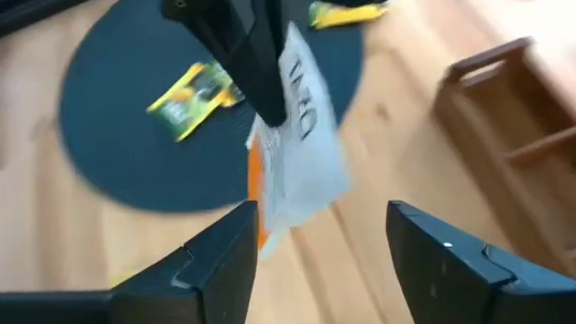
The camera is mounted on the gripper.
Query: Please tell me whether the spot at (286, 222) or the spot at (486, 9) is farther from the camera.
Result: the spot at (486, 9)
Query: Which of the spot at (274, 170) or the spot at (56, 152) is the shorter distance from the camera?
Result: the spot at (274, 170)
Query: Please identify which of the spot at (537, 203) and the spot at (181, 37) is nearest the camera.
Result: the spot at (537, 203)
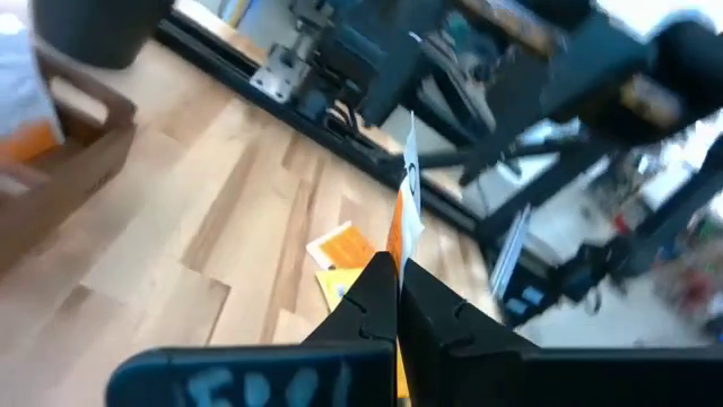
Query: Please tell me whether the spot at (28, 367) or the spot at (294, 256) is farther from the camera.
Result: the spot at (294, 256)
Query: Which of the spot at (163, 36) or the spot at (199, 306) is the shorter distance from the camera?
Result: the spot at (199, 306)
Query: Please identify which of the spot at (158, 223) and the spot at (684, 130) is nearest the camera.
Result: the spot at (684, 130)
